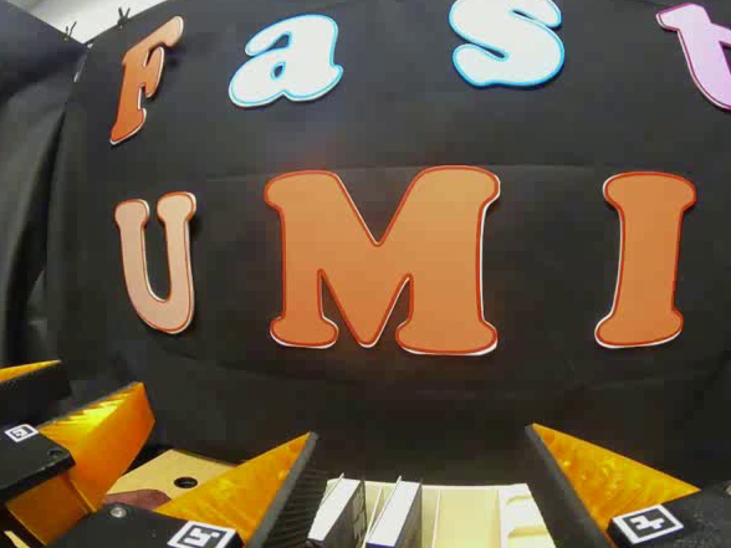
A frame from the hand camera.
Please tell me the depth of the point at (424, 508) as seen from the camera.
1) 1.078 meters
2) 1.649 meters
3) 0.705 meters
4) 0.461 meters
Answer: 4
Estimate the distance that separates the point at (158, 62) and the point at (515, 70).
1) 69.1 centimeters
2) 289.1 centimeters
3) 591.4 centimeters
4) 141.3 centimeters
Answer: 1
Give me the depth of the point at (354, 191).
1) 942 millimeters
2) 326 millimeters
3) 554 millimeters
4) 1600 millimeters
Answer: 3
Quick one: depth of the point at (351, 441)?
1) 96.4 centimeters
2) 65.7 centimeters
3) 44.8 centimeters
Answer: 2
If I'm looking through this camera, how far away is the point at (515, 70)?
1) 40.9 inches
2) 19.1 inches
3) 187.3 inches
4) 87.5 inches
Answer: 2
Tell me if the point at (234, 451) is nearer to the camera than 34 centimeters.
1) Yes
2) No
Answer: 2
